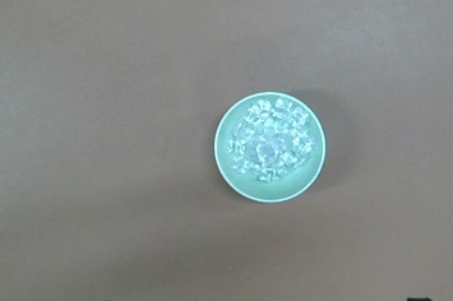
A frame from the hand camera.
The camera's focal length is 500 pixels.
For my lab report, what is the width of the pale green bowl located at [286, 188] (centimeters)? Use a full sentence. The span of the pale green bowl located at [286, 188] from edge to edge is 13.5 centimeters.
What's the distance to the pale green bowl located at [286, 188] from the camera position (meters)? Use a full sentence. In this image, the depth of the pale green bowl located at [286, 188] is roughly 0.621 meters.
